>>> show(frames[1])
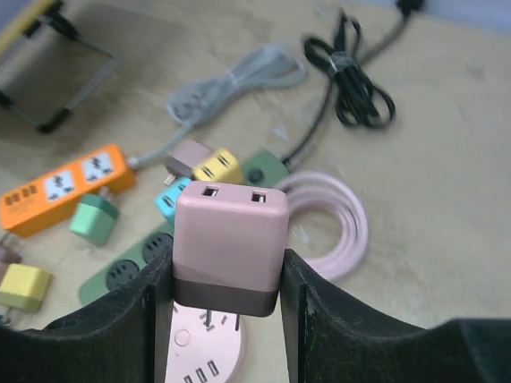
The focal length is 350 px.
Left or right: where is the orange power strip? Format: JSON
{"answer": "left"}
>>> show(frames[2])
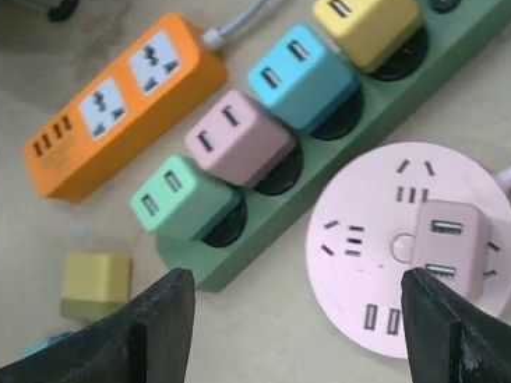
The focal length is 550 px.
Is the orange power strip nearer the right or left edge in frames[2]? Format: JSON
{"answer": "left"}
